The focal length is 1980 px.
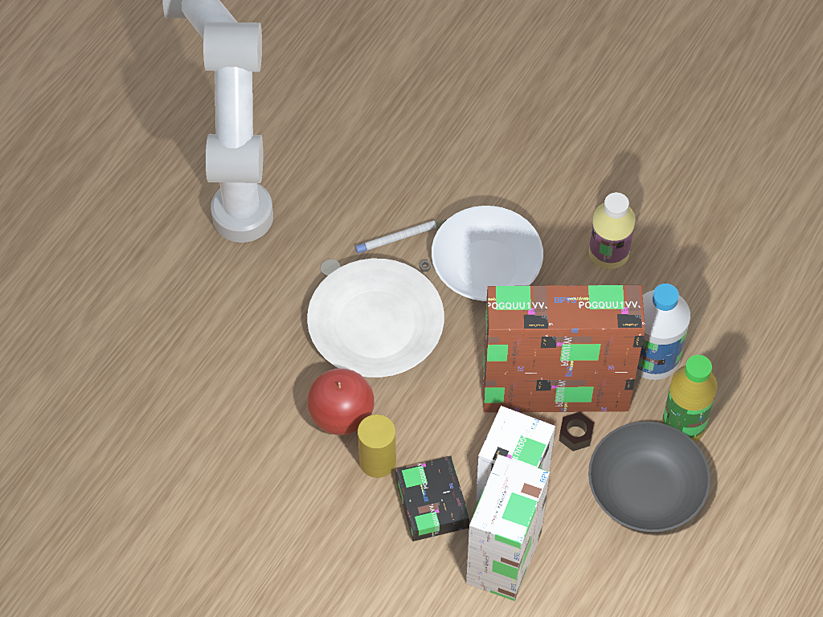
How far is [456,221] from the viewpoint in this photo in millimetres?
2541

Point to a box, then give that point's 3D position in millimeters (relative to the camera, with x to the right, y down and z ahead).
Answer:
(562, 347), at (174, 45, 2292)

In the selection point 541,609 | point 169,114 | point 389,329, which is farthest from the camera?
point 169,114

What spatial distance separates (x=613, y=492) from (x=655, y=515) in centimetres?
5.6

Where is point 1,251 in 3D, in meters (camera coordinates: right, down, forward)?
(-0.529, -0.073, 2.555)

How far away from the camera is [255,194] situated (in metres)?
2.514

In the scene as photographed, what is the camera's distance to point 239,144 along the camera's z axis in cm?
243.1

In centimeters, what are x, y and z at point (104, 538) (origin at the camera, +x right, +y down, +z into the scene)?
(-36.5, 27.4, 235.5)

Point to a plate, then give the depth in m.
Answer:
[375, 317], 2.499 m

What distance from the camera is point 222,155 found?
2.430 meters

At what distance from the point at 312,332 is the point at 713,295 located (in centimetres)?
51.2

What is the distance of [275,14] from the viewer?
2745 mm

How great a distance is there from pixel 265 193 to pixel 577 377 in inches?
19.36

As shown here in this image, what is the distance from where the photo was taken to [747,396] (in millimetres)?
2446

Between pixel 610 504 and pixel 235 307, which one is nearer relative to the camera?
pixel 610 504

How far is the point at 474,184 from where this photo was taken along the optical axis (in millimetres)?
2604

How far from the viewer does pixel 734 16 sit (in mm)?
2741

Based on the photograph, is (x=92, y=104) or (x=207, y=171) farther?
(x=92, y=104)

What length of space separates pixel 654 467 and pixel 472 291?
32.7cm
